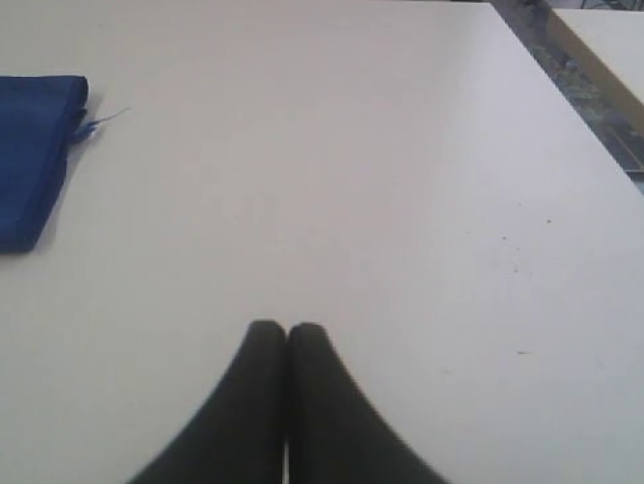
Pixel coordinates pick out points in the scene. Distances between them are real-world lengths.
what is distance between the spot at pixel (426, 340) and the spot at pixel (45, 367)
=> 0.181 m
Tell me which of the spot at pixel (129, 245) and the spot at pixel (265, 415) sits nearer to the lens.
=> the spot at pixel (265, 415)
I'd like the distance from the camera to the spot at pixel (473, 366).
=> 0.321 m
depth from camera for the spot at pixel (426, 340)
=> 0.331 m
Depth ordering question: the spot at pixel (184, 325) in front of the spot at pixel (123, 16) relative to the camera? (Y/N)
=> Y
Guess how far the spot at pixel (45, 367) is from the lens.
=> 0.298 m
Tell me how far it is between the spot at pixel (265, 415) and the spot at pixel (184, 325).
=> 0.246 m
